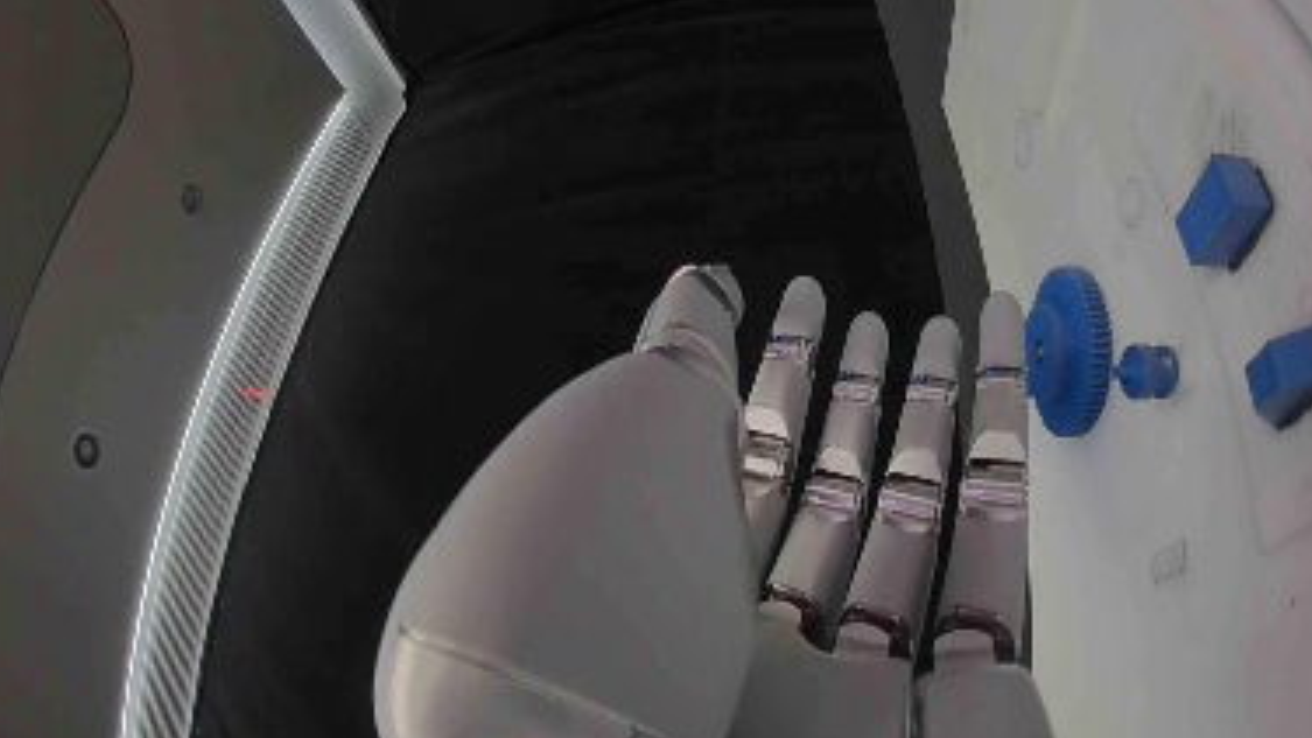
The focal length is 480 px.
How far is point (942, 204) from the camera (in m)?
0.337
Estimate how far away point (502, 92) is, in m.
1.358
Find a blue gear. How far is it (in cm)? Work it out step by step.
Position in the image: (1068, 334)
Edge pixels: (1068, 267), (1068, 435)
Size in the image = 435 - 267 = 168 px
Real size ≈ 5.1 cm
Distance = focal length · real size / size in the image = 480 · 5.1 / 168 = 14.6 cm
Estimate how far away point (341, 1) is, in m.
1.279
